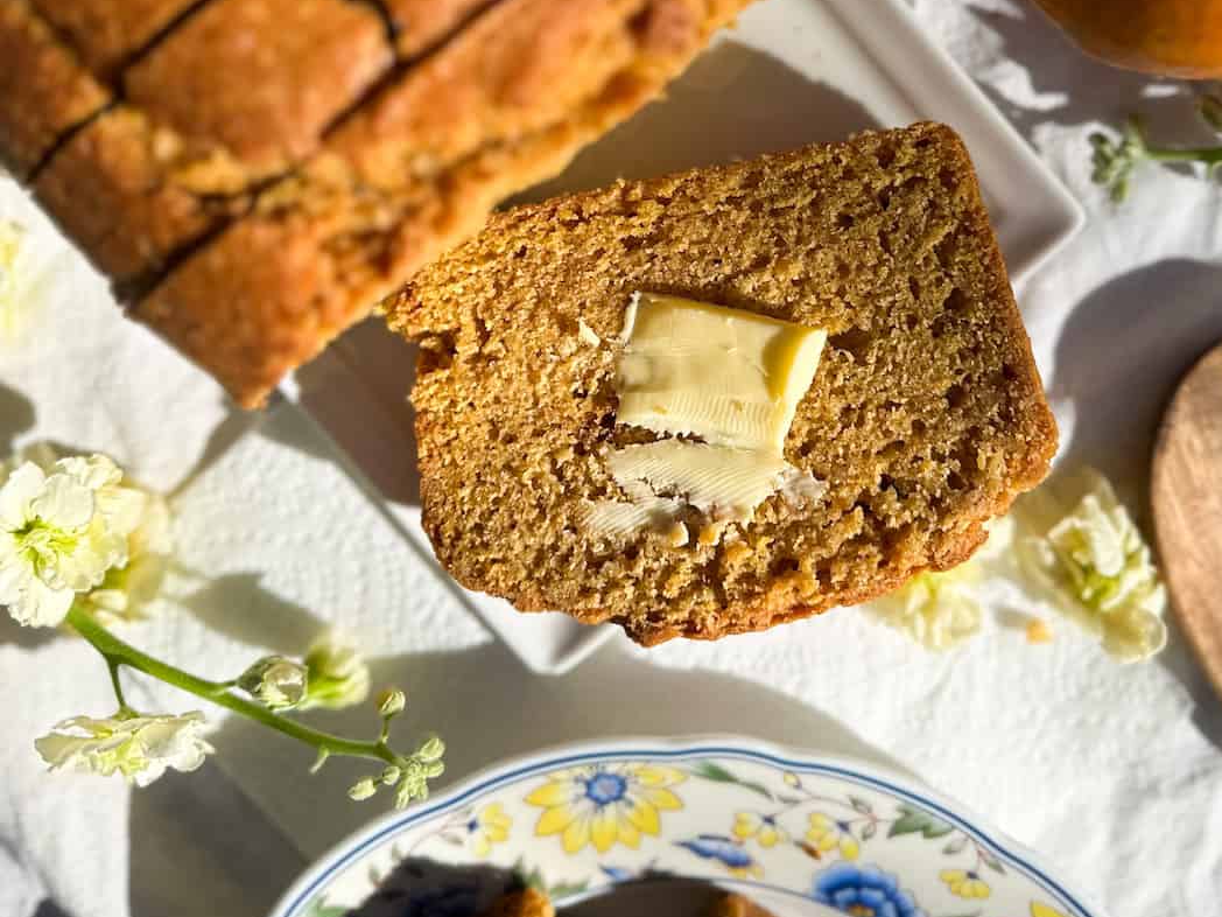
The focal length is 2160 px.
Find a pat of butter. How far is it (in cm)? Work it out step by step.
Position in the image: (714, 371)
Edge pixels: (620, 358), (808, 386)
Size in pixels = sqrt((808 - 620)^2 + (386 - 358)^2) = 190 px
Physical size: about 3.2 cm
Depth = focal length * physical size / size in pixels = 2160 * 3.2 / 190 = 36.4 cm
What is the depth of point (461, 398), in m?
0.373
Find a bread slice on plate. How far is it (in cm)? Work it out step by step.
Position in the image: (777, 286)
Edge pixels: (419, 454), (1023, 330)
Size in pixels = sqrt((1023 - 419)^2 + (454 - 330)^2) = 617 px
Physical size: about 10.7 cm
Depth = focal length * physical size / size in pixels = 2160 * 10.7 / 617 = 37.5 cm
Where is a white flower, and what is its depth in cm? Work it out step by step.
Position in the image: (1091, 564)
Edge pixels: (1045, 489), (1153, 655)
Size in pixels = sqrt((1153 - 1045)^2 + (655 - 489)^2) = 198 px
Physical size: about 3.7 cm
Depth = focal length * physical size / size in pixels = 2160 * 3.7 / 198 = 40.4 cm
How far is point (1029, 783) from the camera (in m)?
0.413
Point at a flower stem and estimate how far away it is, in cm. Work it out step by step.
Position in the image: (215, 691)
Edge pixels: (65, 623), (394, 762)
Size in pixels = sqrt((394 - 65)^2 + (762 - 623)^2) = 357 px
Physical size: about 6.3 cm
Depth = focal length * physical size / size in pixels = 2160 * 6.3 / 357 = 38.1 cm
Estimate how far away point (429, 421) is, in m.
0.372
